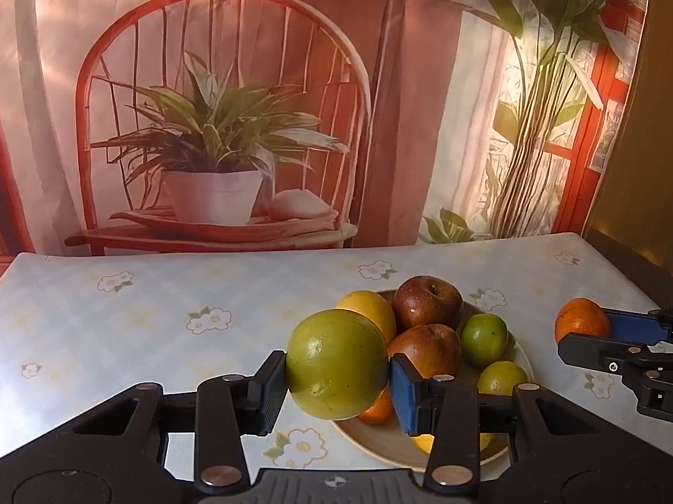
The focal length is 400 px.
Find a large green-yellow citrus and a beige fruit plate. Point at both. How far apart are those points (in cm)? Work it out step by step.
Large green-yellow citrus: pixel (336, 363), depth ≈ 12.5 cm
Beige fruit plate: pixel (385, 442), depth ≈ 26.4 cm
Gap across the image ≈ 10.2 cm
Depth gap = 26.4 − 12.5 = 13.9 cm
Total distance = √(gap across the image² + depth gap²) = √(10.2² + 13.9²) = 17.2 cm
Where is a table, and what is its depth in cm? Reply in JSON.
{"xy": [82, 332], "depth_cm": 32.7}
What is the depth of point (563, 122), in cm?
52.4
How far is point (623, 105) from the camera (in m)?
0.511
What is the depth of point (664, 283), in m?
0.622
